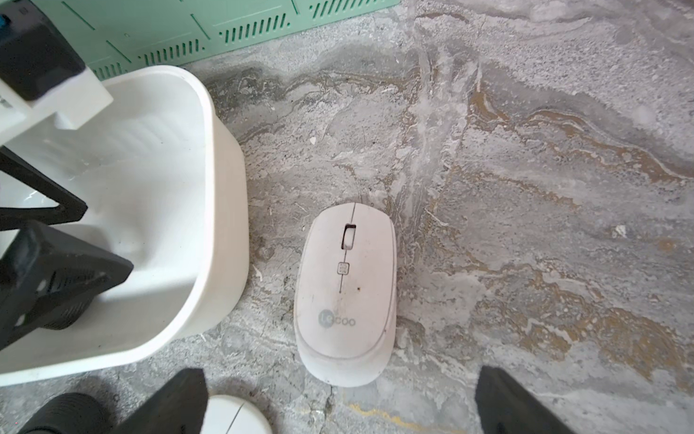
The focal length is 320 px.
Q1. I need to know if the surface at x=456, y=151 is closer than 12 centimeters to the camera.
A1. nope

Q2. I need to know if the surface at x=595, y=426 is closer than 30 centimeters to the camera.
A2. yep

Q3. I need to know if the surface at x=474, y=368 is closer than 9.6 centimeters to the camera.
A3. nope

